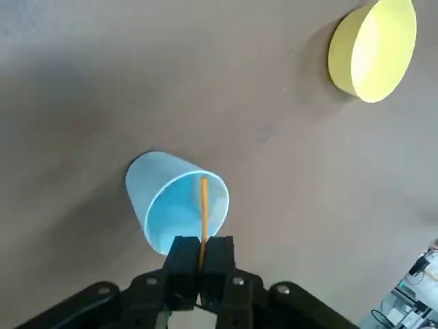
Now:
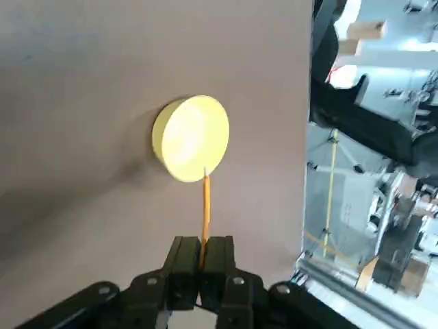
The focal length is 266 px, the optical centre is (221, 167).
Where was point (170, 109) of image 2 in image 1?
[356, 16]
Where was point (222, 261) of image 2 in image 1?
on the gripper
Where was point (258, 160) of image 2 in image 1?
[425, 87]
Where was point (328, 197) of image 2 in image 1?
out of view
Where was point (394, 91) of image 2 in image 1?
out of view
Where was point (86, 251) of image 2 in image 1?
[266, 177]
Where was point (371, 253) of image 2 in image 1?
out of view
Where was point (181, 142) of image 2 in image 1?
[353, 62]
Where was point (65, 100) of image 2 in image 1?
[260, 14]
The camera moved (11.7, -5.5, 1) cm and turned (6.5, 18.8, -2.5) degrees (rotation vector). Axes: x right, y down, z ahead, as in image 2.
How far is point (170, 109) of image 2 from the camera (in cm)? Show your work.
In image 1: (356, 16)
Lens distortion: small
With the camera's turn undone = (356, 16) rotated by (-6.5, -18.8, 2.5) degrees = (260, 70)
Parallax in x = 260 − 170 = 90 px
Pixels from centre = 260 − 221 = 39 px
Depth = (focal length × move right − pixels from centre × move ahead) ÷ parallax = (266 × 11.7 − 39 × 1) ÷ 90 = (3112.2 − 39) ÷ 90 = 3073.2 ÷ 90 = 34.1 cm
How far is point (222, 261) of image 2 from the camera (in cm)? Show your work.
In image 1: it moves with the camera, so can't triangulate
Depth by eye ≈ 12.1 cm
